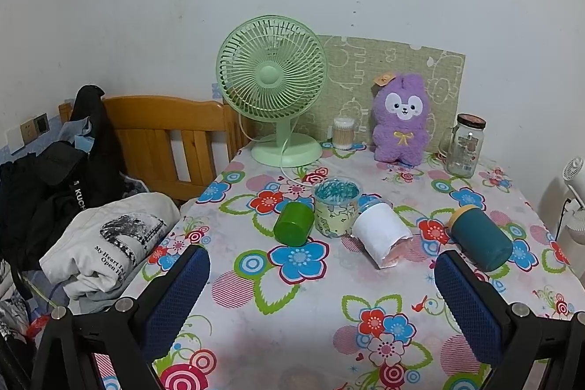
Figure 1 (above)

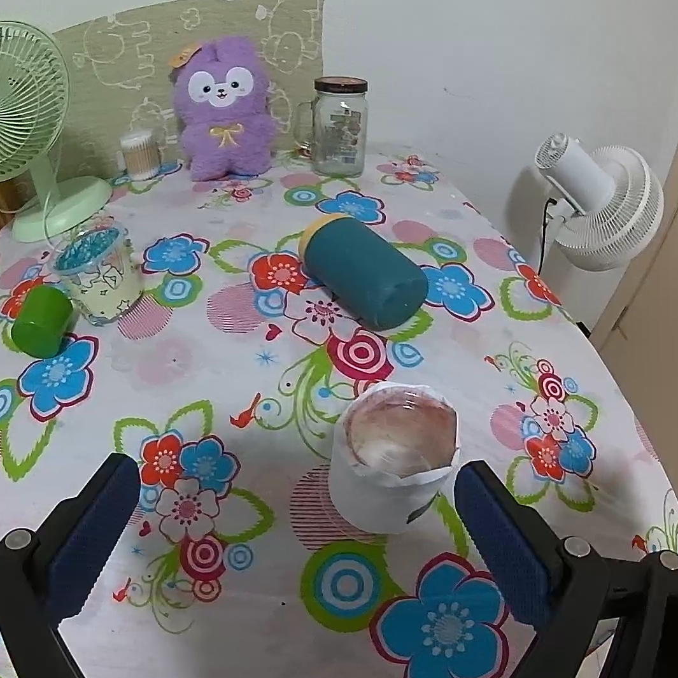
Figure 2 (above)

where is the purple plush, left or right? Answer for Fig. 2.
Left
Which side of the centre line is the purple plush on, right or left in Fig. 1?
Right
